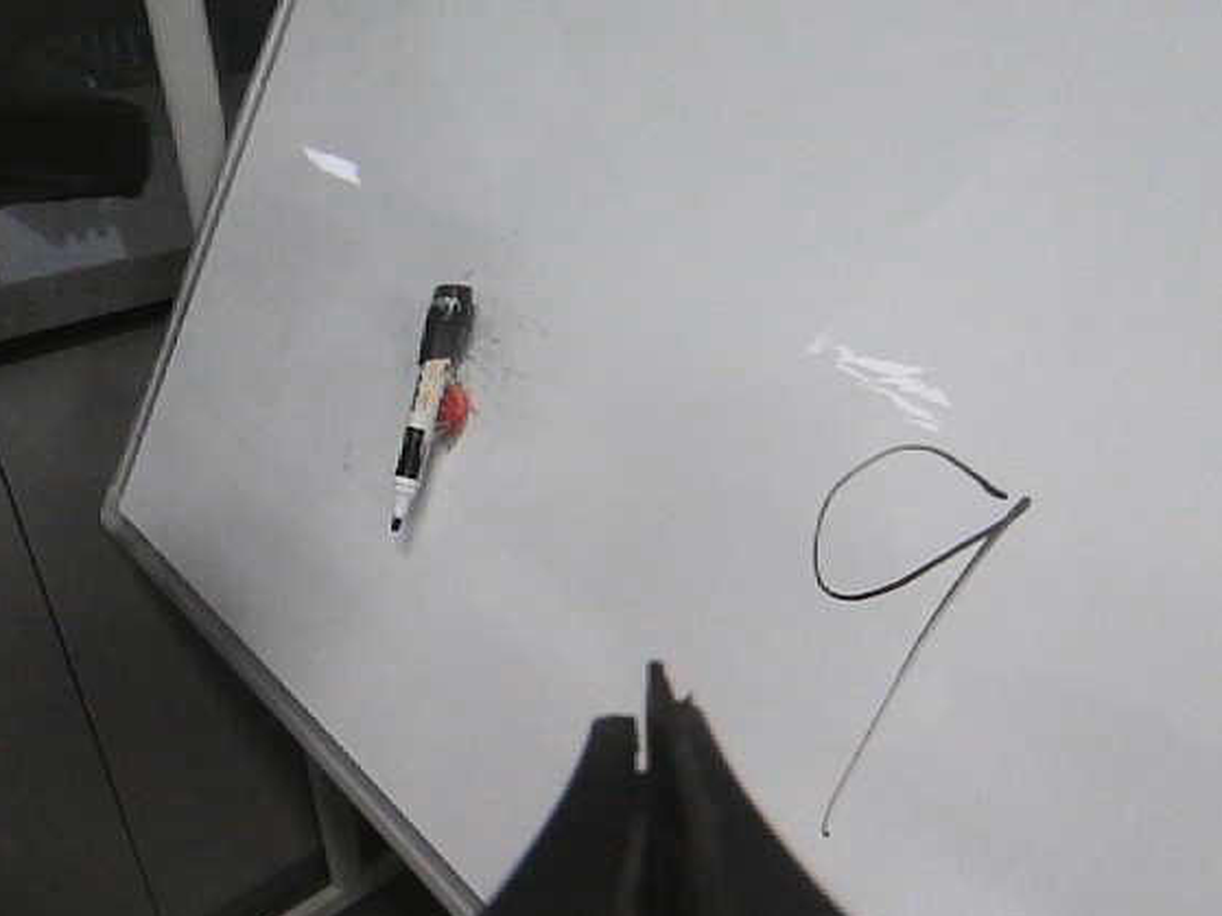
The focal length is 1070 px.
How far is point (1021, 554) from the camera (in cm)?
40.1
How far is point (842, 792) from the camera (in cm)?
43.4
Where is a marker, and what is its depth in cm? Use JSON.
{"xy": [449, 315], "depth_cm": 58.9}
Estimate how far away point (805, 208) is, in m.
0.478
